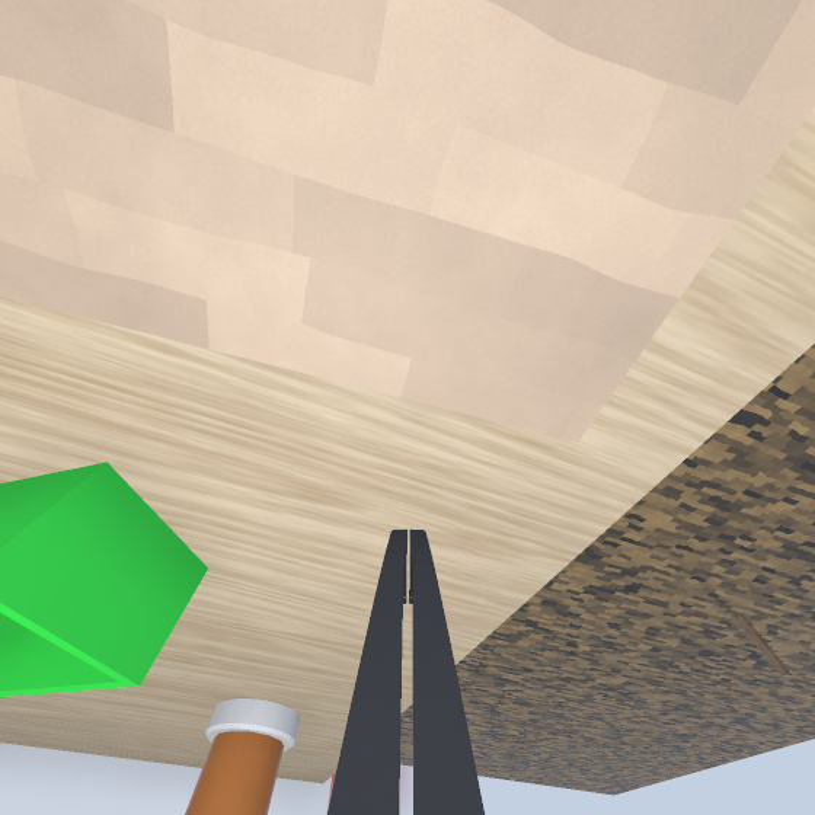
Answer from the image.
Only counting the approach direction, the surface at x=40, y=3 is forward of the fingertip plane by 4 cm.
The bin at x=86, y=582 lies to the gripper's left.
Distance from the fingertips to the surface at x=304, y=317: 10 cm.
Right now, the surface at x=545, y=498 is 8 cm from the gripper tips.
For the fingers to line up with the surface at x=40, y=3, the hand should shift 9 cm to the left.
